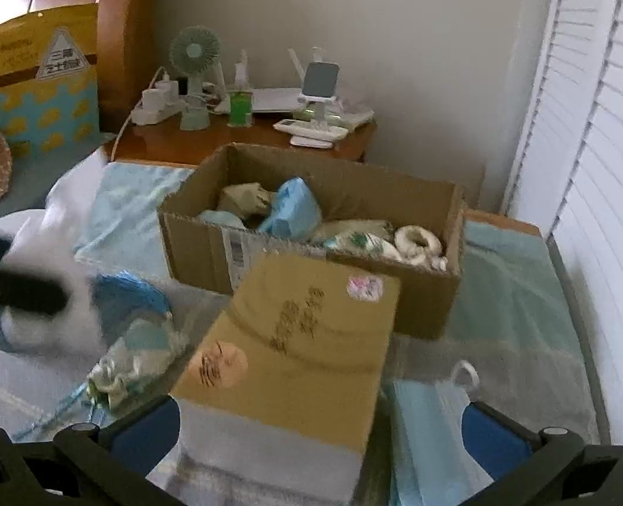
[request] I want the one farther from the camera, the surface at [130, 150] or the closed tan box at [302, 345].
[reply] surface at [130, 150]
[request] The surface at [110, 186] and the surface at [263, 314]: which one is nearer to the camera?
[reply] surface at [263, 314]
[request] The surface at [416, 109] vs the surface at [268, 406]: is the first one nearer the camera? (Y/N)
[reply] N
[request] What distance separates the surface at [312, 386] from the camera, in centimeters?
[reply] 19.9
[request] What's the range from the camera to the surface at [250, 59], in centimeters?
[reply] 97.5
